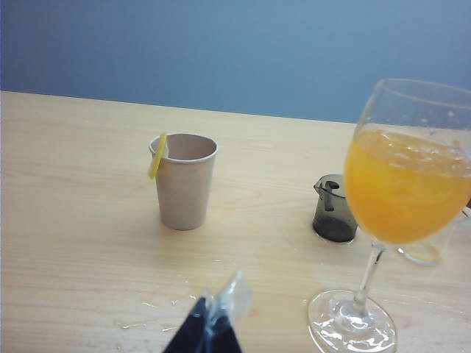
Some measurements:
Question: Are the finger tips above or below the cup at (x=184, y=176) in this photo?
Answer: Below.

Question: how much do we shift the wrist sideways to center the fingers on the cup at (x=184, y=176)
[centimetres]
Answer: 5.1 centimetres to the left.

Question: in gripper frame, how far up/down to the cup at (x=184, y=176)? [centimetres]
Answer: 8.4 centimetres down.

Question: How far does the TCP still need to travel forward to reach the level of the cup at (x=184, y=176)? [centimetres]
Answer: 23.2 centimetres.

